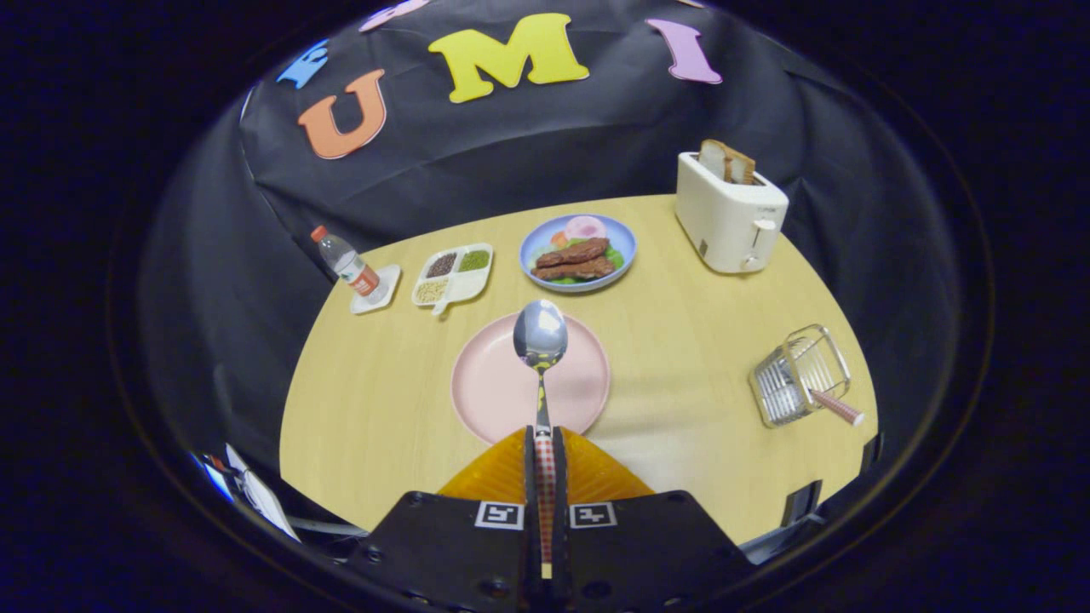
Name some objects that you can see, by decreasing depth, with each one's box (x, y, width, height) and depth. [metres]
1. white coaster: [350, 264, 51, 50], 0.535 m
2. blue bowl: [519, 215, 118, 79], 0.481 m
3. white divided dish: [412, 243, 82, 73], 0.465 m
4. brown meat: [536, 238, 73, 30], 0.438 m
5. brown meat: [531, 256, 85, 25], 0.411 m
6. plastic bottle: [311, 226, 77, 78], 0.374 m
7. pink plate: [451, 313, 159, 131], 0.333 m
8. white toaster: [675, 152, 114, 121], 0.310 m
9. bread slice: [697, 139, 58, 46], 0.296 m

